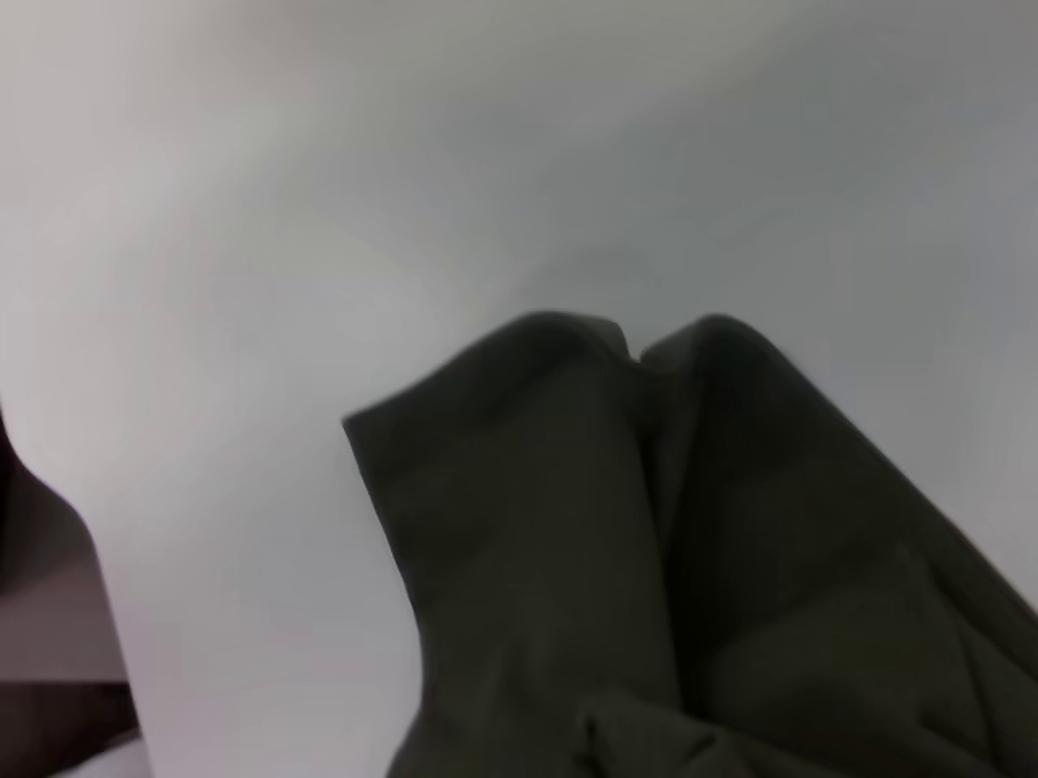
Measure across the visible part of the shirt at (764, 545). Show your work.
Physical size: about 17.4 cm
Endpoints: (390, 545), (972, 545)
Apparent size = 972 - 390 = 582 px
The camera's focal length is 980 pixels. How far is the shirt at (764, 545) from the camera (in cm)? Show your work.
Depth = focal length * physical size / apparent size = 980 * 17.4 / 582 = 29.3 cm
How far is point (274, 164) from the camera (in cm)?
39.0
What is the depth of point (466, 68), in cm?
37.8
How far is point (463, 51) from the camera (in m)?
0.38
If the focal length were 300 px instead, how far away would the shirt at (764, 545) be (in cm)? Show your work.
Depth = focal length * physical size / apparent size = 300 * 17.4 / 582 = 9.0 cm
